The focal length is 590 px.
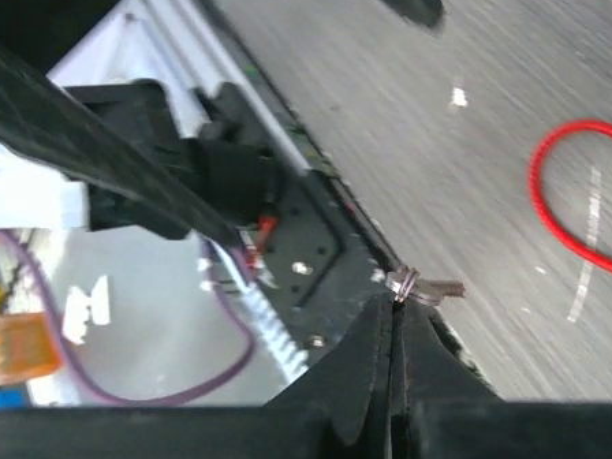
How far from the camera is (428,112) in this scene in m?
0.36

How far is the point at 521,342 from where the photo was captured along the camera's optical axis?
0.30 meters

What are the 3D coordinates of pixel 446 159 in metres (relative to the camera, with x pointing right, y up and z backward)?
(0.084, 0.042, -0.347)

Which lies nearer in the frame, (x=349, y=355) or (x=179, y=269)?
(x=349, y=355)

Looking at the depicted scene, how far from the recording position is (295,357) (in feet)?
1.45

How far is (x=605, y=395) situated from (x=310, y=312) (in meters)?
0.22

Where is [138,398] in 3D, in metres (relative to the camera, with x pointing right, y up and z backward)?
(-0.166, -0.172, -0.630)

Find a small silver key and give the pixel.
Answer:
(433, 290)

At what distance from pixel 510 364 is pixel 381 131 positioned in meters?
0.17

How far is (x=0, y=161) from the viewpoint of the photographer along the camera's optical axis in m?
0.34

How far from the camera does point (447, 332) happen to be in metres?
0.35

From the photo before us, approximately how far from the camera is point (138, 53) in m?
0.65

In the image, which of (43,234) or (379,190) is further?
(43,234)

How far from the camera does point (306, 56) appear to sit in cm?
44.7

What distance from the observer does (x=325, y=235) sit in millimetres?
413

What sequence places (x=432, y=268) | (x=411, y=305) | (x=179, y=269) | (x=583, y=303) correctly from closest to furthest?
(x=411, y=305), (x=583, y=303), (x=432, y=268), (x=179, y=269)

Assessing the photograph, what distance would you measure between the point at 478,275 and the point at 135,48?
0.48m

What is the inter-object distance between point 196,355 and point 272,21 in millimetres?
296
